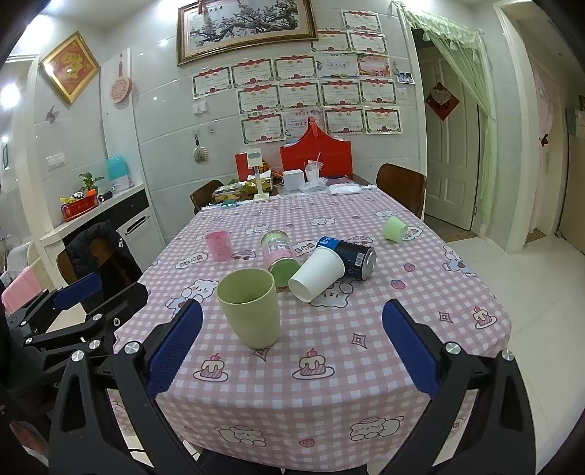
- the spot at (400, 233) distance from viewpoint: 504 millimeters
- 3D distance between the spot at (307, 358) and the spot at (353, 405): 95 millimeters
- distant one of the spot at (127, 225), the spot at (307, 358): The spot at (127, 225)
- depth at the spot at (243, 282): 322 millimeters
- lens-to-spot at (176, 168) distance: 1423 millimeters
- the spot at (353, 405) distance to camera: 216 millimeters
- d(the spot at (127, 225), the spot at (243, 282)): 1374 millimeters
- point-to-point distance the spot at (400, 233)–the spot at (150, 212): 1689 millimeters
